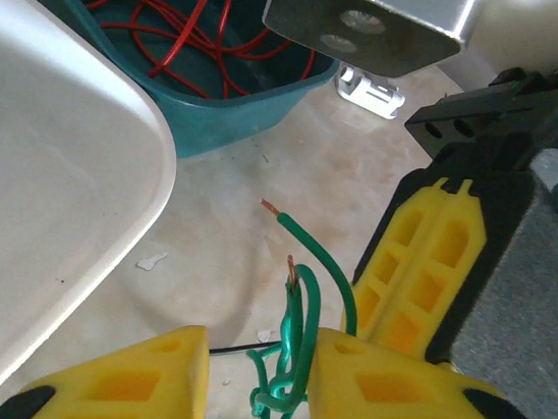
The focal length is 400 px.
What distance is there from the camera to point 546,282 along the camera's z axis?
73 mm

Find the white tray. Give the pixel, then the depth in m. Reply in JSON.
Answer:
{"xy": [36, 208], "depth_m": 0.184}

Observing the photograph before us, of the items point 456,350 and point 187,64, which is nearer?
point 456,350

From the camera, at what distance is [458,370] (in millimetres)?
73

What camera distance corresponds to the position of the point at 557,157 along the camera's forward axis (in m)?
0.080

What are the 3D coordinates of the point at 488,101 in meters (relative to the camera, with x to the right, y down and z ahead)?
(0.054, -0.028, 0.107)

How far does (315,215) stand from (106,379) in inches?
8.37

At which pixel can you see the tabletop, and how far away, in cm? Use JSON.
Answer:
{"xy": [240, 189], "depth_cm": 25.4}

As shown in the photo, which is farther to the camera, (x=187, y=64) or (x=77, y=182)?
(x=187, y=64)

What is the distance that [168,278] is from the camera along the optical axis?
0.665 feet

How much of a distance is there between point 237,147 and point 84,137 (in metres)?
0.103

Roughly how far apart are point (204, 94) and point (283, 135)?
0.065 metres

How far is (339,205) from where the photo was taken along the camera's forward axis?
29.0 cm

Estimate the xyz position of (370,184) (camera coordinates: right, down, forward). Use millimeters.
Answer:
(71, -20, 318)

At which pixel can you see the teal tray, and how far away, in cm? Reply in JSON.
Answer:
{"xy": [240, 115], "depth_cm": 21.2}

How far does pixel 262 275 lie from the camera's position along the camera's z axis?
231mm

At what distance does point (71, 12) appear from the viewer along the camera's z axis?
17.4cm

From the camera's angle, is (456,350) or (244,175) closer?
(456,350)

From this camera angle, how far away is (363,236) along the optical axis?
28.6 centimetres

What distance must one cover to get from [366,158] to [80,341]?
0.808 ft
